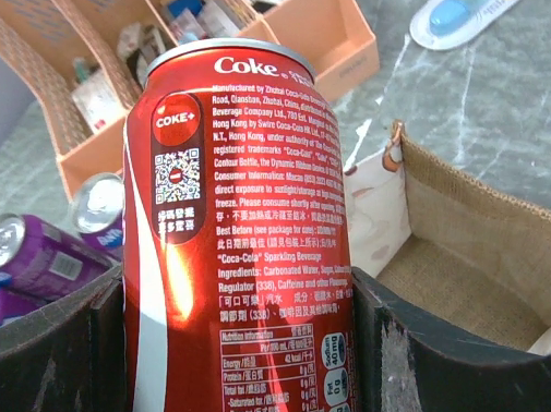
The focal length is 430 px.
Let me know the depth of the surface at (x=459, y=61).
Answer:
approximately 426 millimeters
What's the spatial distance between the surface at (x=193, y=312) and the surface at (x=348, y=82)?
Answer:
approximately 392 millimeters
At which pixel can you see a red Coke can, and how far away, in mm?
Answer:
(x=235, y=268), 94 millimeters
